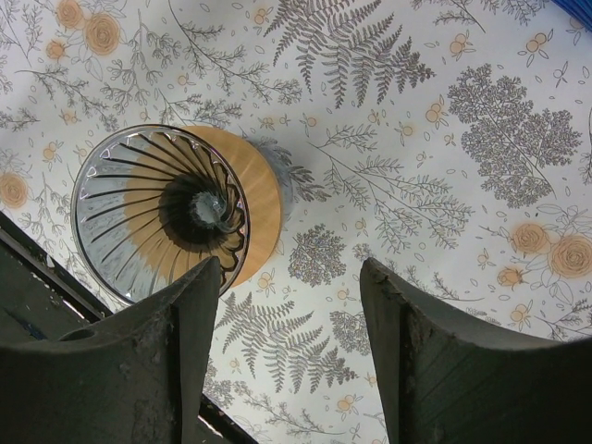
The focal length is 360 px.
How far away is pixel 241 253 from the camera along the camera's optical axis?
20.4 centimetres

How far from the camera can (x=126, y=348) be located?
67 millimetres

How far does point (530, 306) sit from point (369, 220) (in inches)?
6.65

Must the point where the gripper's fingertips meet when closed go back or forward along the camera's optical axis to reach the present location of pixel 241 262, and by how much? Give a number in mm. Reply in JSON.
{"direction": "forward", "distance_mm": 54}

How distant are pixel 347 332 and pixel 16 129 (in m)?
0.417

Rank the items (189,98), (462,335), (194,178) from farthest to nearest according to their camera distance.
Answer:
(189,98) → (194,178) → (462,335)

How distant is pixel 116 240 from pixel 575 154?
0.373 meters

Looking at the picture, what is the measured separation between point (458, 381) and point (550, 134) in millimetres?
330

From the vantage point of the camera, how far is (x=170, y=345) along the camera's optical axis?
89mm

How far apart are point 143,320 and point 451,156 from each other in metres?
0.310

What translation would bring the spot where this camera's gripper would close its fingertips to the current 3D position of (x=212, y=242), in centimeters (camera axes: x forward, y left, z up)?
(10.7, 5.6, 0.4)

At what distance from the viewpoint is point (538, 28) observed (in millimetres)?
299

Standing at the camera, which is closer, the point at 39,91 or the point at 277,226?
the point at 277,226

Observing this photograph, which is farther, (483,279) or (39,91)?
(39,91)

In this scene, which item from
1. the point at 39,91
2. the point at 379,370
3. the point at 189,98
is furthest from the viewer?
the point at 39,91

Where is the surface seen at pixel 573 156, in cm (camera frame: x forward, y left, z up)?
(30.9, -24.1, 5.7)

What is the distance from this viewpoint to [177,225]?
0.877 feet

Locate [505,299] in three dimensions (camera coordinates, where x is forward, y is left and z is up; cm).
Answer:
(33.7, -19.8, -7.1)

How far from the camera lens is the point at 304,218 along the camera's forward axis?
35.6cm

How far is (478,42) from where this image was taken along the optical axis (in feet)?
1.009

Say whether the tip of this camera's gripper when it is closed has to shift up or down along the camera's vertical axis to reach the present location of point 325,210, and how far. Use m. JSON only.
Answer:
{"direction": "up", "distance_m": 0.030}

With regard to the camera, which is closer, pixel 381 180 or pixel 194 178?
pixel 194 178

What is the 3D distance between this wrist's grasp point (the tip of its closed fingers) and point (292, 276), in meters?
0.221

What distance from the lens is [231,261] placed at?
0.222 metres

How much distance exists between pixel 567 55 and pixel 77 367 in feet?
1.285

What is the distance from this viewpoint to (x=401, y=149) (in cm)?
33.1

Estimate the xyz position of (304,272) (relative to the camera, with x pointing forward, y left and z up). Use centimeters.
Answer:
(36.4, -1.0, -4.9)
